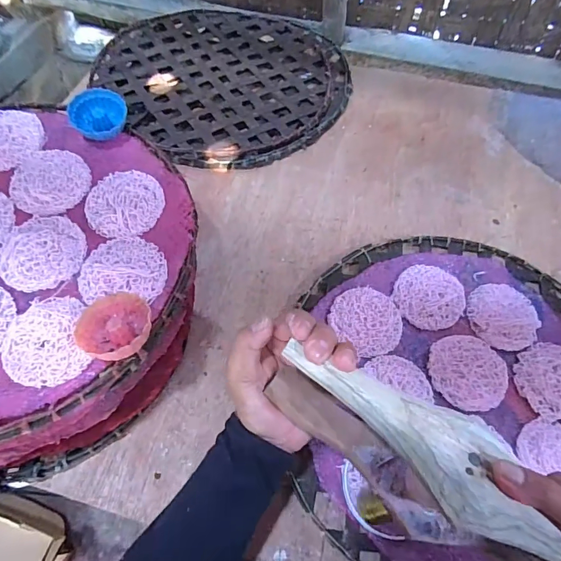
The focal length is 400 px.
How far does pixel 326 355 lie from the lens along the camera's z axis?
26.7cm

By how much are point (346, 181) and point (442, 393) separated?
12.10 inches

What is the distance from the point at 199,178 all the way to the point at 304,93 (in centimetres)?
23.0

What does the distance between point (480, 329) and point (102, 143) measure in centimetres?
47.4

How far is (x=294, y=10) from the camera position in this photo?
794mm

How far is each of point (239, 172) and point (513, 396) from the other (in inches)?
17.09

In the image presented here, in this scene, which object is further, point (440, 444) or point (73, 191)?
point (73, 191)

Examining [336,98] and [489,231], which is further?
[336,98]

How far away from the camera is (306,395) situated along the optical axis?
30.4 cm

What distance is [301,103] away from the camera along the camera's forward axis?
0.626 meters

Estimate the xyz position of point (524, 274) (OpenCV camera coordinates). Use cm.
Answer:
(29.9, -0.7, 49.9)

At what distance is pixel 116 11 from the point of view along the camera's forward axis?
793 millimetres

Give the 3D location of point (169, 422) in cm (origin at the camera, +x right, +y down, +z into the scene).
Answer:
(-11.4, 14.6, 40.9)

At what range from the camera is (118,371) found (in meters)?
0.332

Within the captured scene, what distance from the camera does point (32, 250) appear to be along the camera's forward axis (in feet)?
1.229

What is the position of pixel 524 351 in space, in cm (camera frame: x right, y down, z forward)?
(27.0, 7.8, 44.9)

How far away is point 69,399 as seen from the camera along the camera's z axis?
1.038 ft

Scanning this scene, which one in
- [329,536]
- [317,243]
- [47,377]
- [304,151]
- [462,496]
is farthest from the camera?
[304,151]

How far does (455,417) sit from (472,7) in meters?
0.761

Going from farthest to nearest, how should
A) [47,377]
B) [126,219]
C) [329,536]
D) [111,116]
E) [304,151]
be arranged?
[304,151] > [111,116] > [126,219] > [329,536] > [47,377]

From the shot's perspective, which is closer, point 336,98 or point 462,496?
point 462,496

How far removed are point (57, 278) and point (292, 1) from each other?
0.712m

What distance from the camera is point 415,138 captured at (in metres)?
0.608
